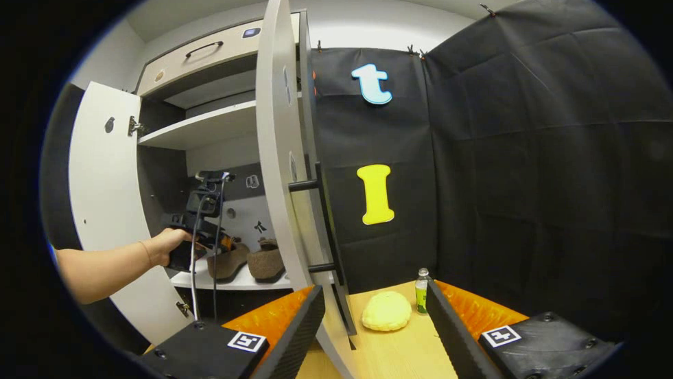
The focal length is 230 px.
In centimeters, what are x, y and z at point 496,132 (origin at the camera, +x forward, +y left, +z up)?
(67.4, -62.0, 25.9)

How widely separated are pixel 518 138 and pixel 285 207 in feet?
2.700

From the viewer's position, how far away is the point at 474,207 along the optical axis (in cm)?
85.5

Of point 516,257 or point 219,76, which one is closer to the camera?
point 219,76

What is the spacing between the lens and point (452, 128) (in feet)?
3.102

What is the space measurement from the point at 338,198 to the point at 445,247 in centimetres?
67.0

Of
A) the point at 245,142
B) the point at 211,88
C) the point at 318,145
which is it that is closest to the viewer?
the point at 318,145

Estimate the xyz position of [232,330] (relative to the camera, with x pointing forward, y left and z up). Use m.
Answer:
(0.073, 0.051, -0.072)

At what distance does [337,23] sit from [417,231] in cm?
157.0

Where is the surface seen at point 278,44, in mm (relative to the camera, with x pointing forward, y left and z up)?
(191, 73, 181)

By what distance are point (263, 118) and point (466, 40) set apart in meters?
1.093

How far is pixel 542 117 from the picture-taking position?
443 millimetres

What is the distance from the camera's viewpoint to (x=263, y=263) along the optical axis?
0.456 m

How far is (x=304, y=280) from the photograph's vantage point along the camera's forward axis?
0.185 metres

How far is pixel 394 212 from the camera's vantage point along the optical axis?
3.625ft

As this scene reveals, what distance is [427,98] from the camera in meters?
1.110

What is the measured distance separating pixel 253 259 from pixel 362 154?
79.8 cm

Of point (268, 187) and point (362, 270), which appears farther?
point (362, 270)

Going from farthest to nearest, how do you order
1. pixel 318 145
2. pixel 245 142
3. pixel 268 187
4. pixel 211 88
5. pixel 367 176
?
pixel 367 176 > pixel 245 142 > pixel 211 88 > pixel 318 145 > pixel 268 187

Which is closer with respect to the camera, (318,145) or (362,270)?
(318,145)

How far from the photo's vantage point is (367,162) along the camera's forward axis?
108.3 cm

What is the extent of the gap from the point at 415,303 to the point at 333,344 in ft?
2.298

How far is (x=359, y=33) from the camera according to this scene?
1.072 meters
